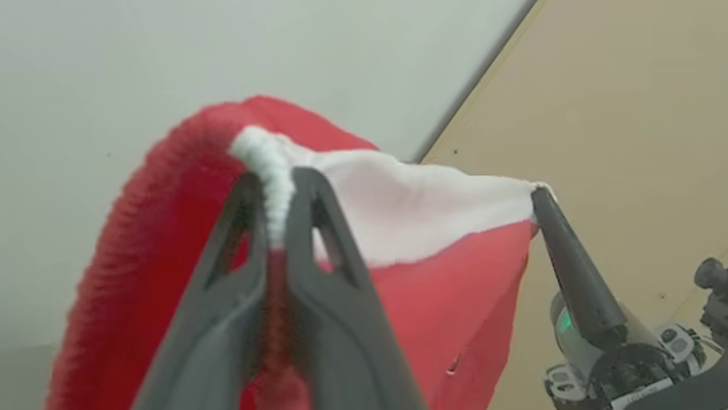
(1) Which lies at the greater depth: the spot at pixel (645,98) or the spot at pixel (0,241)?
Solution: spot at pixel (645,98)
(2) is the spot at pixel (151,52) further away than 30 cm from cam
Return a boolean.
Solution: true
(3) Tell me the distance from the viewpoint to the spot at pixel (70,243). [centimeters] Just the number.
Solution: 78.6
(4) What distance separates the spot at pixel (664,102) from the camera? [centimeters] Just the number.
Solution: 93.7
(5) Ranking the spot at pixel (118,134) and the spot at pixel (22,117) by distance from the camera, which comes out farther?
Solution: spot at pixel (118,134)
